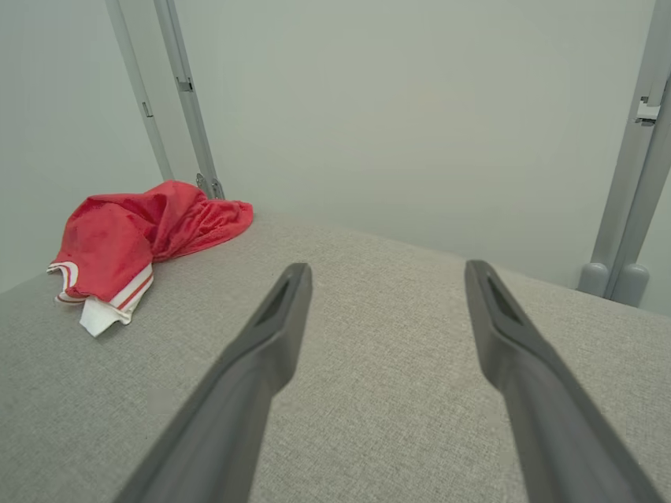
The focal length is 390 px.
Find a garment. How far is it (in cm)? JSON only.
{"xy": [131, 231], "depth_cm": 38.4}
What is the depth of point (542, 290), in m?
0.38
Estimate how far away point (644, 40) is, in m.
0.48
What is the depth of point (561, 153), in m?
0.59
